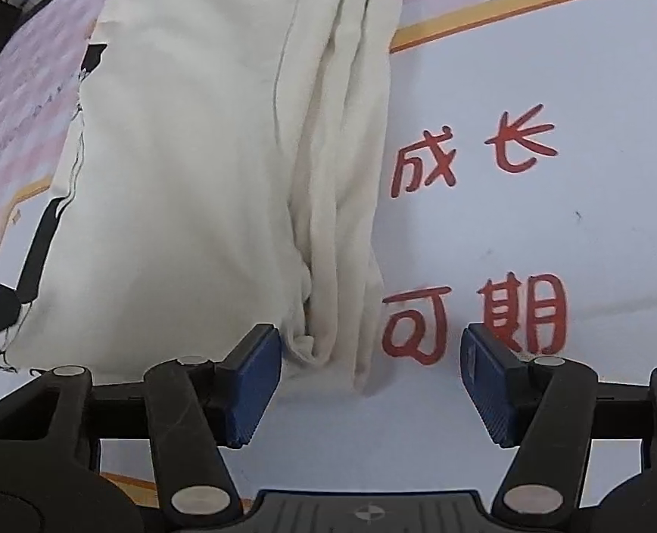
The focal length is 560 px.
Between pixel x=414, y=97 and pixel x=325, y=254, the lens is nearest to pixel x=325, y=254.
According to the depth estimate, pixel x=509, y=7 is 8 inches from the camera.
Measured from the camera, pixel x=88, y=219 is 11 inches away.
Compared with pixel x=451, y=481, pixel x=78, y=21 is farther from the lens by 14 inches.
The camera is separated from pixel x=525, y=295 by 7 inches.
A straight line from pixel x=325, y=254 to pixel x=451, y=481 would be 3 inches long.
